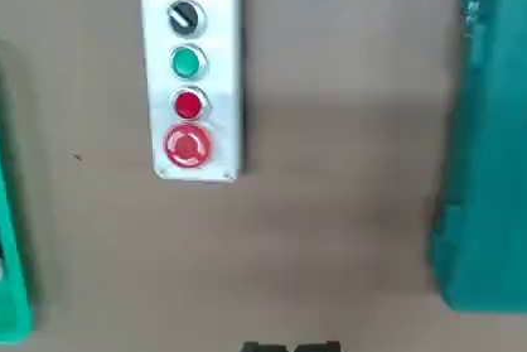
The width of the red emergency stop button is 39 millimeters.
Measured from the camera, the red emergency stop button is 408 millimeters away.
